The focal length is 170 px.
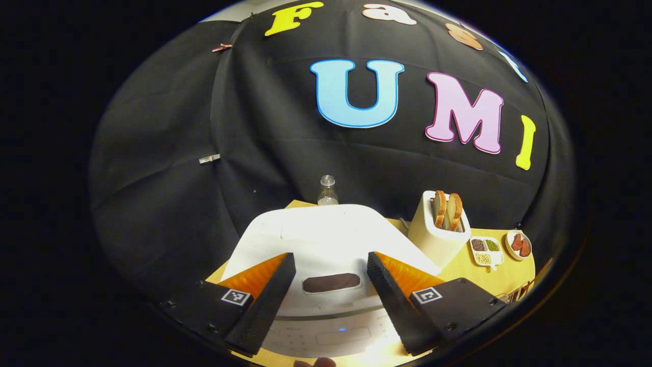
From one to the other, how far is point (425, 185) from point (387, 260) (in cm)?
51.5

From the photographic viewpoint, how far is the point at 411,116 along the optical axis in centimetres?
44.7

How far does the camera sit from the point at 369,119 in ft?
1.621

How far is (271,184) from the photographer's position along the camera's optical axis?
28.98 inches

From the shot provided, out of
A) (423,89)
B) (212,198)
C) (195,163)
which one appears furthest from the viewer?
(212,198)

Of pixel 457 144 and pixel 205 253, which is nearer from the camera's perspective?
pixel 457 144

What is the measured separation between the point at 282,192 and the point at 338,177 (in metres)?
0.289

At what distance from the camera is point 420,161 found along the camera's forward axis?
1.647ft

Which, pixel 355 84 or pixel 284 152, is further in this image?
pixel 284 152

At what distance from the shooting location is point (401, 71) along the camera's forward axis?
37.3 cm

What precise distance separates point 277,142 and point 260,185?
0.892 ft

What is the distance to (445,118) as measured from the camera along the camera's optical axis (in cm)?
39.7

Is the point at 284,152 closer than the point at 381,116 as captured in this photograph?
No

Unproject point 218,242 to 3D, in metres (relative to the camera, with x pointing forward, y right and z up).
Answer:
(0.710, -0.602, -0.352)

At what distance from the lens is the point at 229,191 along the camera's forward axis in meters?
0.753

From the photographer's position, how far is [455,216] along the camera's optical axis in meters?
0.274

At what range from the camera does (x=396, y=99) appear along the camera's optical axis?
0.435 metres

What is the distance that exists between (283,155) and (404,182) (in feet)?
1.596

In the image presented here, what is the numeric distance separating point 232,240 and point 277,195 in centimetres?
45.6

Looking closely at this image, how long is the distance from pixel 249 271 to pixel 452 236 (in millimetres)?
361

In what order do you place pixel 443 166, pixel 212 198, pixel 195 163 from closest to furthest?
pixel 443 166 < pixel 195 163 < pixel 212 198

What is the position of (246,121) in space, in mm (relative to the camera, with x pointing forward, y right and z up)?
(601, -354, 330)

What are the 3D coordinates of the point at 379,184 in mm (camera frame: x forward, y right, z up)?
(591, 196, 12)
